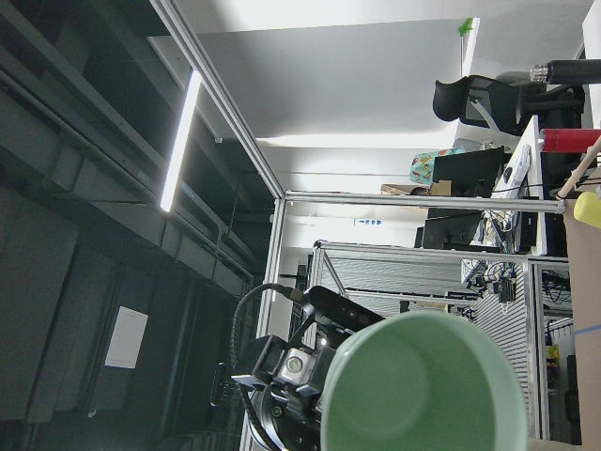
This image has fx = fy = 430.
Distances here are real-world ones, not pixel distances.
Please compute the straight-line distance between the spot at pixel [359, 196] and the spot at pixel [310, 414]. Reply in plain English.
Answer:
The distance from the spot at pixel [359, 196] to the spot at pixel [310, 414] is 1.22 m.
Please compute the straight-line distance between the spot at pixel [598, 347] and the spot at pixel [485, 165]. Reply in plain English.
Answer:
The distance from the spot at pixel [598, 347] to the spot at pixel [485, 165] is 1.20 m.
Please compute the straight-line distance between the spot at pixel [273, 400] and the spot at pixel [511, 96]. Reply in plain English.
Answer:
The distance from the spot at pixel [273, 400] to the spot at pixel [511, 96] is 2.89 m.
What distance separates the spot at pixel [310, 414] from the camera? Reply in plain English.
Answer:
Looking through the camera, the spot at pixel [310, 414] is about 0.28 m away.
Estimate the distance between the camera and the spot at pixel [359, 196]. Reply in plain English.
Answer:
As far as I can tell, the spot at pixel [359, 196] is 1.47 m from the camera.
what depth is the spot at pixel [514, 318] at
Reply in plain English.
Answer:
The spot at pixel [514, 318] has a depth from the camera of 1.95 m.
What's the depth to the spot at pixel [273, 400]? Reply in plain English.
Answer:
Along the camera's viewing axis, the spot at pixel [273, 400] is 0.31 m out.
